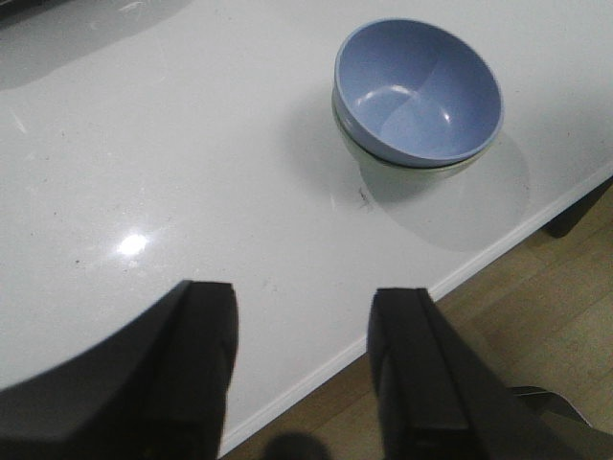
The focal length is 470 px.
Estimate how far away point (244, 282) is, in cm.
36.1
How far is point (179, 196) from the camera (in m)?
0.398
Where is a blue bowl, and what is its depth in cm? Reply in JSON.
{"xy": [418, 98], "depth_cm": 41.2}
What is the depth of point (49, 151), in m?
0.422
